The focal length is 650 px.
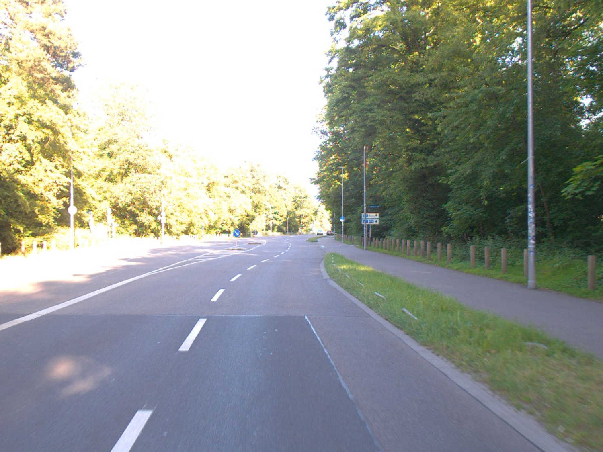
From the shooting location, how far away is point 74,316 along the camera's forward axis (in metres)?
11.7

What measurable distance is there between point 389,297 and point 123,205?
64285 millimetres

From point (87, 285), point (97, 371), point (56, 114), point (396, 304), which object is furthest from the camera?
point (56, 114)

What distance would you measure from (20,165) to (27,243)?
4.79 m

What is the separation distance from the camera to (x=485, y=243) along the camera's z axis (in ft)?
85.7

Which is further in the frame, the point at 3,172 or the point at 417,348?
the point at 3,172

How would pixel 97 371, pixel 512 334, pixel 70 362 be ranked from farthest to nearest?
pixel 512 334
pixel 70 362
pixel 97 371

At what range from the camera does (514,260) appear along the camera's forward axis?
22120mm

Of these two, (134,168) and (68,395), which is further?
(134,168)

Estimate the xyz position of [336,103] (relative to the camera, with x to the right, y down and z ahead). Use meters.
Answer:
(1.91, -6.44, 35.85)

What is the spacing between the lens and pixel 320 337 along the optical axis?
9.61 metres

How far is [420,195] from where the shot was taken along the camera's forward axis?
36.9 metres

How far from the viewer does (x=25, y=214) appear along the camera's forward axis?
136 feet

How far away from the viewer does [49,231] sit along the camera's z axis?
153ft

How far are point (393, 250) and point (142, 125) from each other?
129 feet

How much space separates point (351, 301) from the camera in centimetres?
1454

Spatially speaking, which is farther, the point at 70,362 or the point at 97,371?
the point at 70,362

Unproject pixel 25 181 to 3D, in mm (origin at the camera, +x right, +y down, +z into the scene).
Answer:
(-18083, -2748, 41960)

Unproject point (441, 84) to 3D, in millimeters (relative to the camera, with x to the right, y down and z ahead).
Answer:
(6702, -6497, 31405)

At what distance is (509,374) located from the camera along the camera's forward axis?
265 inches

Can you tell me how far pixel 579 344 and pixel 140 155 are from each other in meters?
64.3

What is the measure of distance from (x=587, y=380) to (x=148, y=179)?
63.7 m

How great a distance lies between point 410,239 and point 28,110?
80.3 ft
